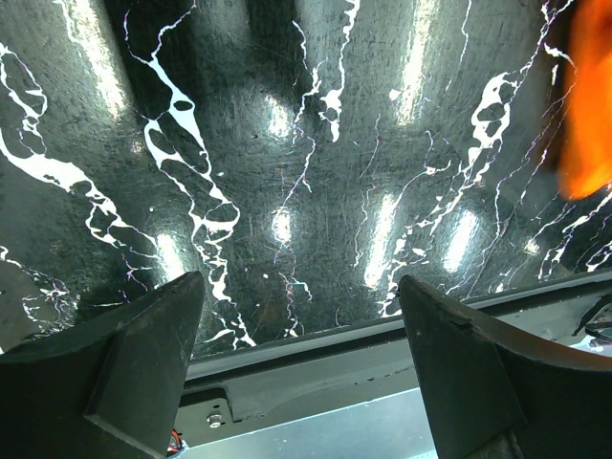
Query: how far is the orange cloth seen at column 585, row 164 in front of gripper along the direction its pointing
Answer in a sentence.
Result: That'd be 4.6 inches.
Query: To grab the orange cloth, do I steer left or right? Tell me briefly.
Result: My answer: right.
